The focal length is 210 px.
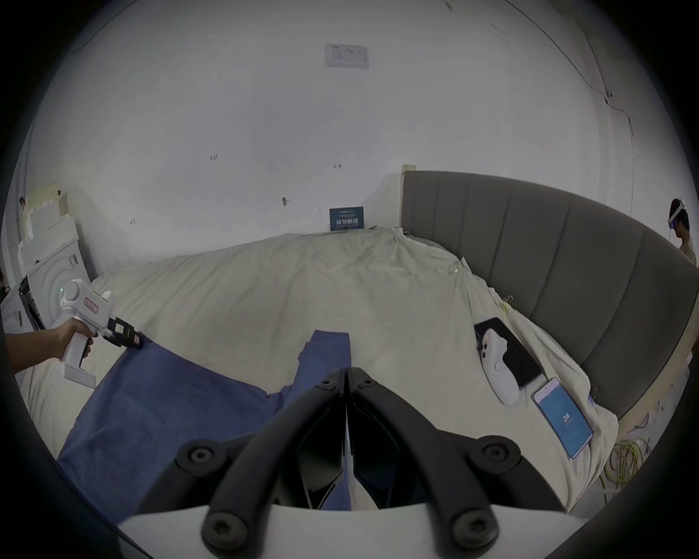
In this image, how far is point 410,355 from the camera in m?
0.33

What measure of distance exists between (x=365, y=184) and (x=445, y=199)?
1.621 ft

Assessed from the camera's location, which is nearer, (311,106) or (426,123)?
(311,106)

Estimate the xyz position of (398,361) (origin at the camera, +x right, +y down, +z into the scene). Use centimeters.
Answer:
(8.1, 13.4, 31.9)

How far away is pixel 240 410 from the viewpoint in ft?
0.79

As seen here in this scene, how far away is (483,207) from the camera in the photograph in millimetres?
455

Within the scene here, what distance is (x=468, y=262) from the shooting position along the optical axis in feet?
1.78

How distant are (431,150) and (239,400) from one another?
130.8 cm

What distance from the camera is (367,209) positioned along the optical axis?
1052 millimetres

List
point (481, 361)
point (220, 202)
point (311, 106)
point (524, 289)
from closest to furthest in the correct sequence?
point (481, 361) → point (524, 289) → point (311, 106) → point (220, 202)

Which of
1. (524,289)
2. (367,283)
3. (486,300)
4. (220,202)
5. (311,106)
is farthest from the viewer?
(220,202)

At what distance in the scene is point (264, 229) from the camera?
0.98m

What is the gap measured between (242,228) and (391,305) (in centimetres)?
88.0

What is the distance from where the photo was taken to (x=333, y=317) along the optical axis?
423 millimetres

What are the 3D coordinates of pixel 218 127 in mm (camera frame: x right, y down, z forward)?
(-633, -736, 687)

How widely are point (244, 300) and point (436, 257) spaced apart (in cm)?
57.7

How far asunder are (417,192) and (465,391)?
0.78 meters

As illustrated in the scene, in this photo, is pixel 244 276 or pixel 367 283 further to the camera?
pixel 244 276

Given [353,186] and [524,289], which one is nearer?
[524,289]

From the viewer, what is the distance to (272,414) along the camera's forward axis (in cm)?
24.1

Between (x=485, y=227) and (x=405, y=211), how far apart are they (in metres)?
0.52

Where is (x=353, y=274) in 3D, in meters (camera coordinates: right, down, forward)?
(0.010, -0.015, 0.579)

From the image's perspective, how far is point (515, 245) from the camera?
0.37 meters
